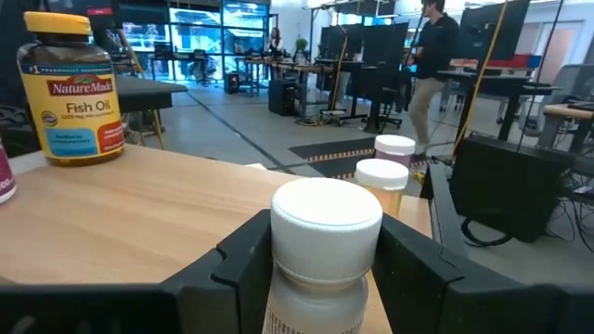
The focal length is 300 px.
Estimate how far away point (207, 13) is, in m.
5.65
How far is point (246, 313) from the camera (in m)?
0.07
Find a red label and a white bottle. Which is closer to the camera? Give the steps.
Red label: at (83, 83), depth: about 27.2 cm
White bottle: at (327, 211), depth: about 8.5 cm
Comparison: 8.5 < 27.2
Closer: white bottle
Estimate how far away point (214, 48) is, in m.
5.91
